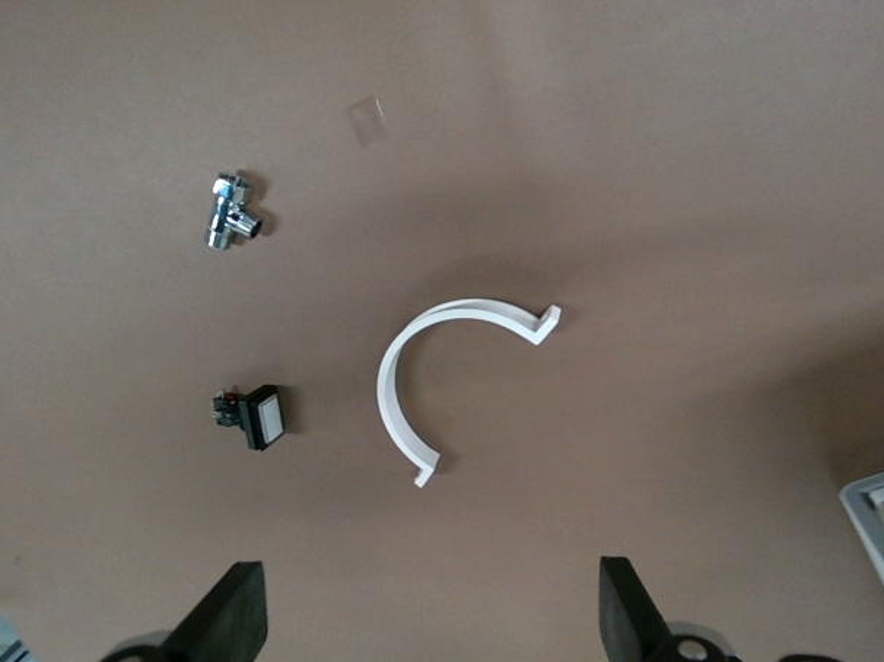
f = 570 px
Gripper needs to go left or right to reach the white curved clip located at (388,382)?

Left, judging by the image.

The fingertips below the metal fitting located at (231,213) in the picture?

Yes.

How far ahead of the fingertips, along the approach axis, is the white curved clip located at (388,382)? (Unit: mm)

The white curved clip located at (388,382): 308 millimetres.

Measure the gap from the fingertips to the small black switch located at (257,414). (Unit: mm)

Something like 364 millimetres.

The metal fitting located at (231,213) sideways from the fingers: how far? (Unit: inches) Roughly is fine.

Just about 7 inches to the left.

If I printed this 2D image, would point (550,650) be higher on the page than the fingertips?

No.

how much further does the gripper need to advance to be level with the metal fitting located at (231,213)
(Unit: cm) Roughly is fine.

28 centimetres ahead.

